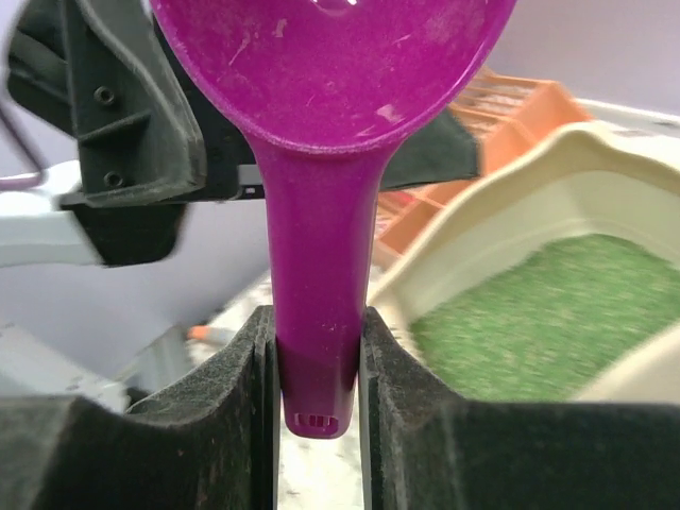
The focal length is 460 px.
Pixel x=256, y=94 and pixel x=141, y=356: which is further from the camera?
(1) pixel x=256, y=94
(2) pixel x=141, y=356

2

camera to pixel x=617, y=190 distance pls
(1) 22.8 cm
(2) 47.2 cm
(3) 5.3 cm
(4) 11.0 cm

2

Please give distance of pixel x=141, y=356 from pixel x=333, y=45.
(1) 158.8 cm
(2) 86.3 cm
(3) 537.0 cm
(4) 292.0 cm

2

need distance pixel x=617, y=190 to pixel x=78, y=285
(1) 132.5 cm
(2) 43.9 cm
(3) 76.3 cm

3

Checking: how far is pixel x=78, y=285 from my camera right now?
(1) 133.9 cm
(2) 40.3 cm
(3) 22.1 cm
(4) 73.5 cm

4

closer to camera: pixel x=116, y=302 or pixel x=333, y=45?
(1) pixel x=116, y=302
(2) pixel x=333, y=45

2

